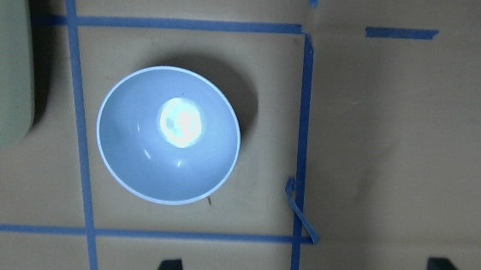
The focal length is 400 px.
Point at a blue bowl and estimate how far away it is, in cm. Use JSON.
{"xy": [168, 129], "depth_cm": 42.7}
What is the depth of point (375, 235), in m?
0.461
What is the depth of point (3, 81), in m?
0.387
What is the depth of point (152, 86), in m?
0.399
